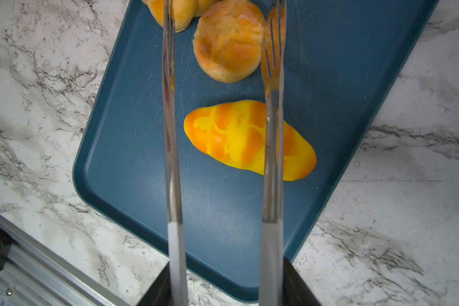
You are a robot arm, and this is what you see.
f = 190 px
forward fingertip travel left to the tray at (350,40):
14.8 cm.
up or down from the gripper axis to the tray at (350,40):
Up.
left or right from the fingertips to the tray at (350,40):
Right.
